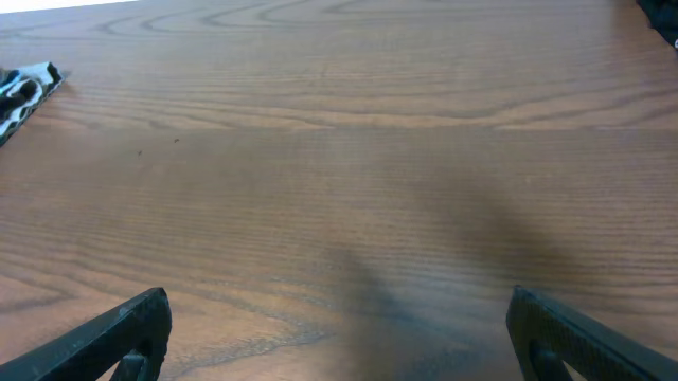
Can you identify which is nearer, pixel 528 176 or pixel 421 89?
pixel 528 176

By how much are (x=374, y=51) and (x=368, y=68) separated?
3.4 cm

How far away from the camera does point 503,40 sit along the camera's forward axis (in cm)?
36.8

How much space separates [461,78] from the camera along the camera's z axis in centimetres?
33.7

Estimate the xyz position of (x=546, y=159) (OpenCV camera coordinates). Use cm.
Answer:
(16.2, -2.3, 26.2)

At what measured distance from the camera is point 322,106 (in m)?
0.344

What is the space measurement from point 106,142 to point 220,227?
0.197m

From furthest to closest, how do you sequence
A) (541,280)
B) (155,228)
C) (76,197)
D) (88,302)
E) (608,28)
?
(608,28) > (76,197) > (155,228) > (88,302) > (541,280)

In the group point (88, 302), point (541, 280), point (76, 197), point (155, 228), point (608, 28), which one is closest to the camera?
point (541, 280)

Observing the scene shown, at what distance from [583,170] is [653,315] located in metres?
0.105

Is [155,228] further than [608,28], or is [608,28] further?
[608,28]

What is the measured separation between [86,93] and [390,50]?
385 mm

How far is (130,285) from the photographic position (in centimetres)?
24.8

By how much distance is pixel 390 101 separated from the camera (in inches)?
13.11

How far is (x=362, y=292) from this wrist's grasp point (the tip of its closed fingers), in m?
0.130

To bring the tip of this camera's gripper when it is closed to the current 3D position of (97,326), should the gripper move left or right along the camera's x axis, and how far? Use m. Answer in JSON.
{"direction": "left", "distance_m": 0.049}

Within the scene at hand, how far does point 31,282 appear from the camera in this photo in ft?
0.865

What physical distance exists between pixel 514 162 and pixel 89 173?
387 millimetres

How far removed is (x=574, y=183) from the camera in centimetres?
24.5

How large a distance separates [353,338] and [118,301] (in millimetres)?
170

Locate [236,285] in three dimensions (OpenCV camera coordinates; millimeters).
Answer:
(-68, 66, 236)

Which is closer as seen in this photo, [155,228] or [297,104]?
[155,228]

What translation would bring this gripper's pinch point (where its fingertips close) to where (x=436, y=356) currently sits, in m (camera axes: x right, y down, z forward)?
(0.057, 0.059, 0.096)

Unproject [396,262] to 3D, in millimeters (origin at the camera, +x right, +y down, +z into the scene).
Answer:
(41, 49, 228)

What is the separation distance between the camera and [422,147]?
289 millimetres

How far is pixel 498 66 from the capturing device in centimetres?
34.1

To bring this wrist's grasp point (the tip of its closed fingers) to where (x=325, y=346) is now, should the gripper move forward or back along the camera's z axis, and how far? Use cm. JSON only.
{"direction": "forward", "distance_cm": 10.8}
